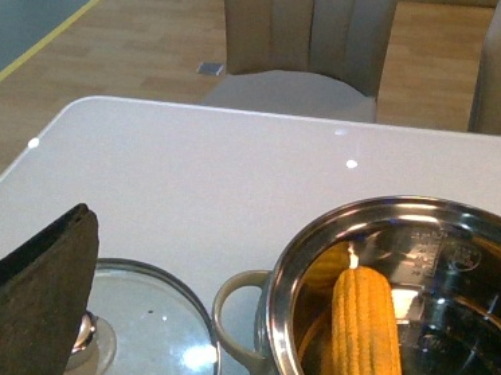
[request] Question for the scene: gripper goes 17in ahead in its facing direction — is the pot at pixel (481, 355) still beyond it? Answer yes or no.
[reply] no
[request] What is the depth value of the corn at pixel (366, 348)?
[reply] 13.7in
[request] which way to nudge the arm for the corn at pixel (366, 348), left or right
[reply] right
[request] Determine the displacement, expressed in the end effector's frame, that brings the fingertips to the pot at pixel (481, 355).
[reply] right 6.3in, down 11.9in, forward 7.5in
